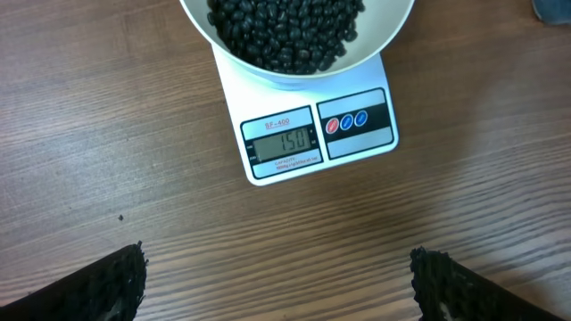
[INFO] the scale at pixel 318,134 lateral offset (centimetres): right 3.0
[INFO] the scale at pixel 318,134 distance along gripper axis (centimetres): 18.6
